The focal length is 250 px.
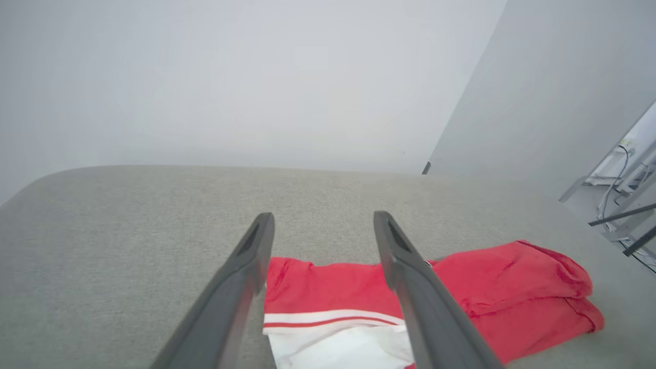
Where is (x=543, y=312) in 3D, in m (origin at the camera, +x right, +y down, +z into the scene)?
(0.261, 0.164, 0.290)

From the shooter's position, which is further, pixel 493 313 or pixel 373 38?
pixel 373 38

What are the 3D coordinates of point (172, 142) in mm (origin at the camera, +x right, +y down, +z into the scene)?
(-359, -81, 579)

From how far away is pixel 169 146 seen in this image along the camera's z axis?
1.917 feet

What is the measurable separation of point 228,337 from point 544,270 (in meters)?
0.41

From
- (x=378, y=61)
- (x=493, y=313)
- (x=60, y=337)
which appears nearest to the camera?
(x=60, y=337)

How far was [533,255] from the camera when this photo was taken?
1.094ft

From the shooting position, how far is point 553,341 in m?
0.28

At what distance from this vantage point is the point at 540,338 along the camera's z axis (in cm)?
26.8

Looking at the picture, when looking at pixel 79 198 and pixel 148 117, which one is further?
pixel 148 117

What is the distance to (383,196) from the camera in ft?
1.45

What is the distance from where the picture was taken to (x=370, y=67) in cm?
56.3

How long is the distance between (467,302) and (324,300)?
6.52 inches

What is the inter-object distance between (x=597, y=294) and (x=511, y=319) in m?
0.21

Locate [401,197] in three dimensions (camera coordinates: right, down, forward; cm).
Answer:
(13.2, 3.7, 45.0)

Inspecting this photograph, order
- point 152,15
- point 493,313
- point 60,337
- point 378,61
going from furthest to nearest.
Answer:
point 378,61, point 152,15, point 493,313, point 60,337

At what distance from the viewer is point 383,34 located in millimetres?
518

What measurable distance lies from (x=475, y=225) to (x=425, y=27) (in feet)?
1.37

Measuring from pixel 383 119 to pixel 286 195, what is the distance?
375 mm

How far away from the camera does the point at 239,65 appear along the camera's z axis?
1.685 ft

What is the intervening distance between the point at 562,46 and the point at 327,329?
2.894 ft

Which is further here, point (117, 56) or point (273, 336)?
point (117, 56)

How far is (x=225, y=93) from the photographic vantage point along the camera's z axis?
541mm
